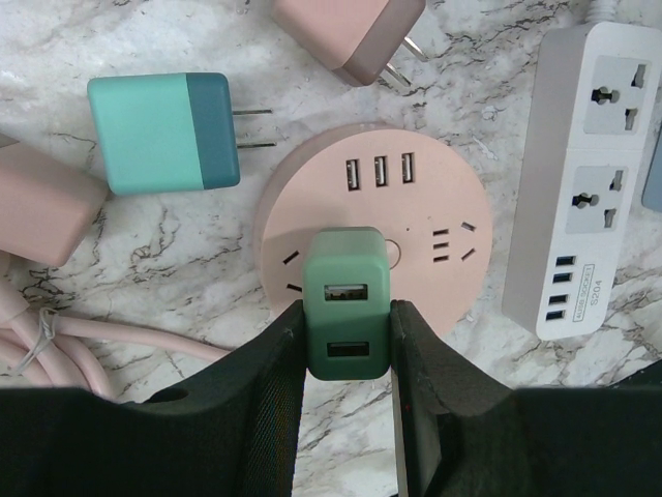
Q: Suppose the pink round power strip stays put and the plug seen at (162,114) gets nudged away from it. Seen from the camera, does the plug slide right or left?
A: left
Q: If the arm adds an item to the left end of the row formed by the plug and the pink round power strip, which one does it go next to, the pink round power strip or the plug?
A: the plug
